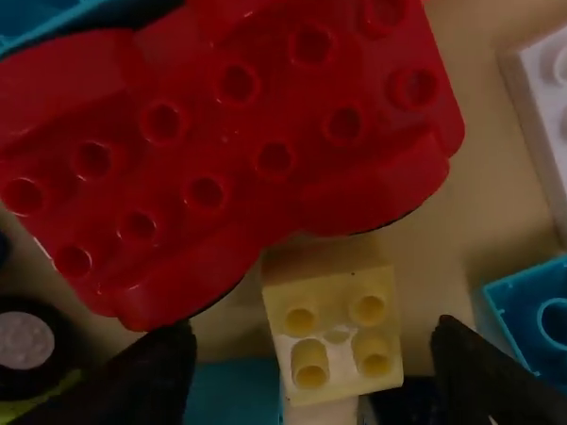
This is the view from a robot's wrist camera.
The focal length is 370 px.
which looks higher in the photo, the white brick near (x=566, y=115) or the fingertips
the white brick near (x=566, y=115)
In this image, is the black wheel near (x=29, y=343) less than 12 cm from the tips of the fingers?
yes
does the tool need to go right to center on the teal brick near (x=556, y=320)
yes
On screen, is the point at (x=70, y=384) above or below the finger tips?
below
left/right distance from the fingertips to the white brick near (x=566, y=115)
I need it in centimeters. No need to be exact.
right by 7 cm
